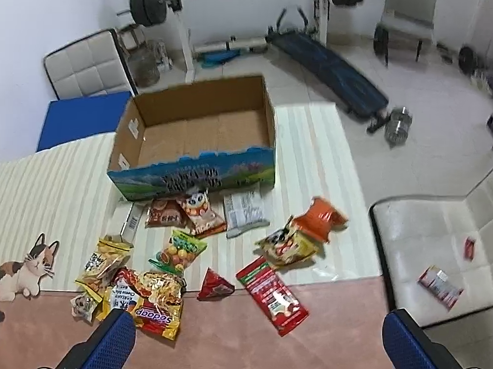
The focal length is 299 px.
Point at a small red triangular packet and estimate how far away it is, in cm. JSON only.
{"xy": [214, 284], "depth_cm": 49.7}
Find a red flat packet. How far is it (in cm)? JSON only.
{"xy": [272, 300], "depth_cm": 50.8}
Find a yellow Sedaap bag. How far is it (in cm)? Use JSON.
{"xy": [149, 303], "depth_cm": 49.1}
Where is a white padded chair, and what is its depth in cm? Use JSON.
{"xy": [488, 221], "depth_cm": 78.3}
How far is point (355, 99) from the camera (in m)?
1.63
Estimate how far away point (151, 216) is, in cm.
60.7
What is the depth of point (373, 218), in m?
0.92
